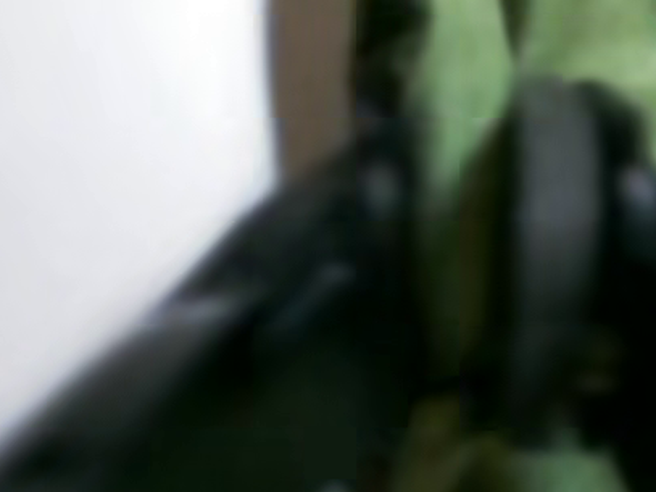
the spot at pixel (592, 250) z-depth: 0.09 m.
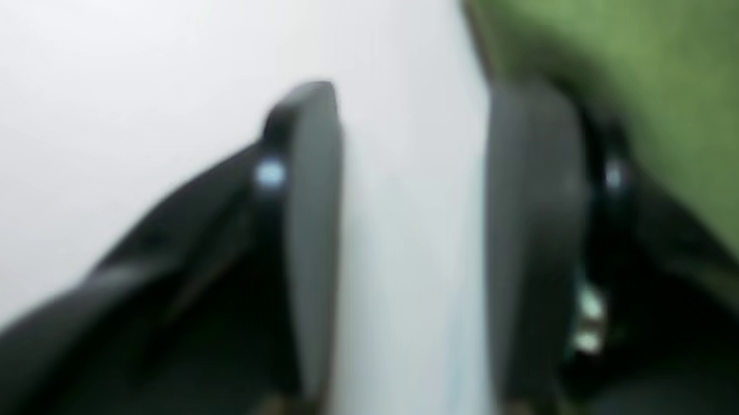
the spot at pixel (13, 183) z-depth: 0.12 m.
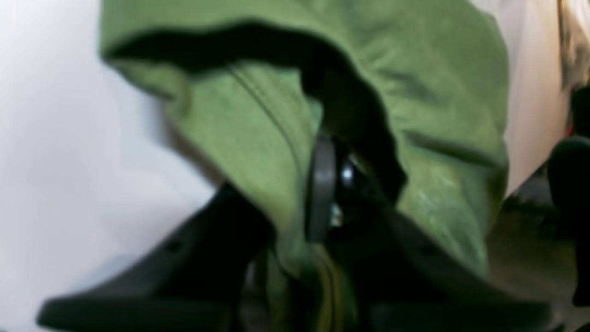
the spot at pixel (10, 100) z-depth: 0.07 m.
